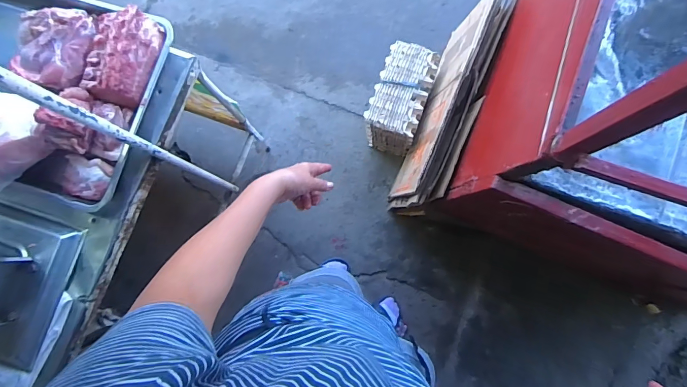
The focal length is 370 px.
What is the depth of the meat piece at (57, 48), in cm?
72.6
